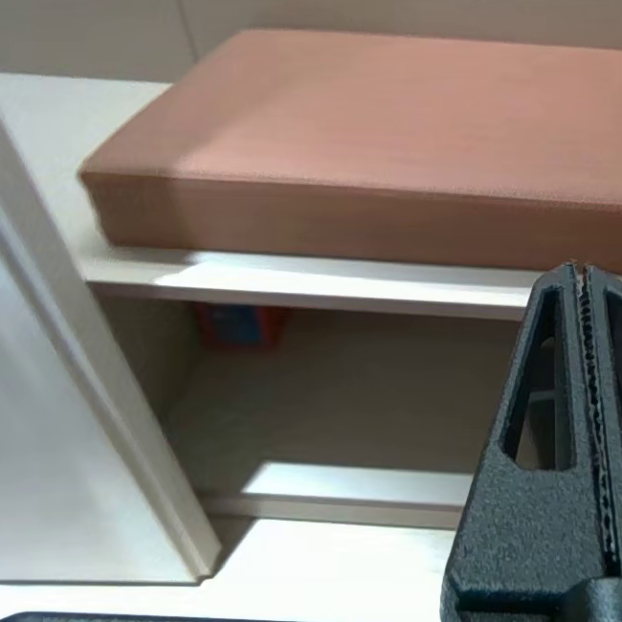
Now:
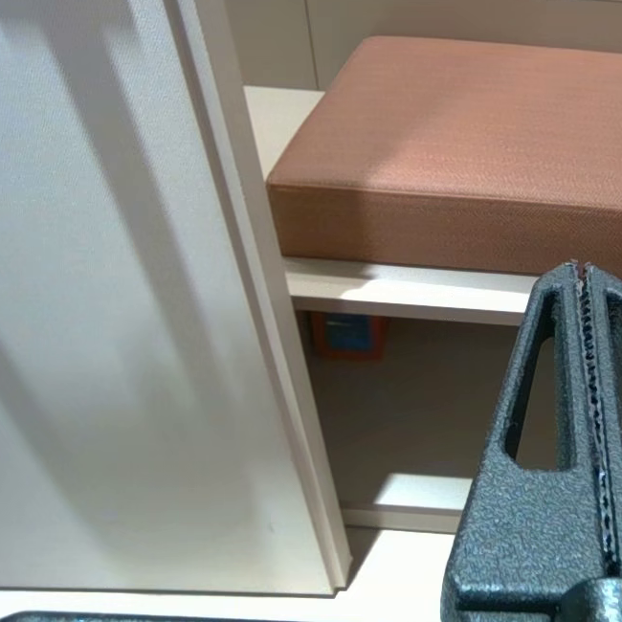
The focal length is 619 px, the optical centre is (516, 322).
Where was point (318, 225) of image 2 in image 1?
[136, 212]
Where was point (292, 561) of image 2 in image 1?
[143, 550]
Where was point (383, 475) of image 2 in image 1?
[256, 463]
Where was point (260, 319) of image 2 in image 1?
[37, 300]
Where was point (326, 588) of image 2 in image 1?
[187, 576]
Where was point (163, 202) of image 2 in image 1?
out of view
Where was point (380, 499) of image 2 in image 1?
[249, 488]
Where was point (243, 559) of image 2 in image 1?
[97, 547]
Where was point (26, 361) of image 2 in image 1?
out of view
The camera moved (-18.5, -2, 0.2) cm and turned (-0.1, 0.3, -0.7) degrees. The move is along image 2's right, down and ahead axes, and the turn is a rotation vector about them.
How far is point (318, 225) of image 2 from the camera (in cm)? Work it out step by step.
Match in image 1: (136, 212)
Lens distortion: small
Without the rotation = (136, 212) rotated by (0.1, -0.3, 0.7) degrees = (133, 206)
Disparity in x = 133 - 318 = -185 px
Pixels from centre = 133 - 516 = -383 px
Depth = (focal length · move right - pixels from centre · move ahead) / disparity = (619 · (-18.5) - (-383) · 0.2) / (-185) = (-11451.5 - (-76.6)) / (-185) = -11374.9 / (-185) = 61.5 cm
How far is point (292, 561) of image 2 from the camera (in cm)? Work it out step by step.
Match in image 1: (143, 550)
Lens distortion: small
Without the rotation = (143, 550) rotated by (0.1, -0.3, 0.7) degrees = (136, 545)
Disparity in x = 136 - 292 = -156 px
Pixels from centre = 136 - 516 = -380 px
Depth = (focal length · move right - pixels from centre · move ahead) / disparity = (619 · (-18.5) - (-380) · 0.2) / (-156) = (-11451.5 - (-76)) / (-156) = -11375.5 / (-156) = 72.9 cm
